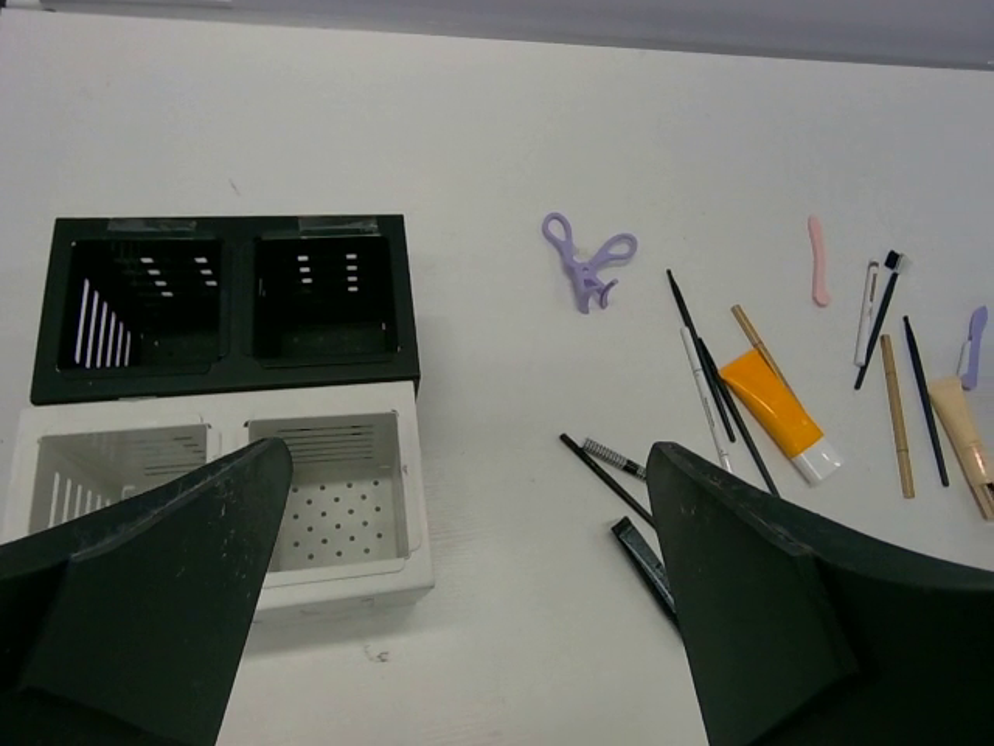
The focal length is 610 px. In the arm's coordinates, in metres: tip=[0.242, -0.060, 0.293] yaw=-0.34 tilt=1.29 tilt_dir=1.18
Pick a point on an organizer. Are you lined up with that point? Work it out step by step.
Organizer: pixel (163, 306)
Where the gripper would land if lowered straight down: (420, 543)
Error right in the image ~ -0.167 m
Error up in the image ~ 0.155 m
Image right, in the arm's axes = (cos(yaw), sin(yaw)) = (cos(-0.34), sin(-0.34)) = (0.943, -0.333)
Image up, in the arm's axes = (-sin(yaw), cos(yaw)) = (0.333, 0.943)
Move = error right * image right + error up * image up = -0.167 * (0.943, -0.333) + 0.155 * (0.333, 0.943) = (-0.106, 0.202) m
Goal = tip + move = (0.242, -0.060) + (-0.106, 0.202) = (0.136, 0.142) m
Distance to move = sqrt((-0.106)**2 + 0.202**2) = 0.228 m
Lined up (within 0.02 m)? 0.228 >= 0.02, so no
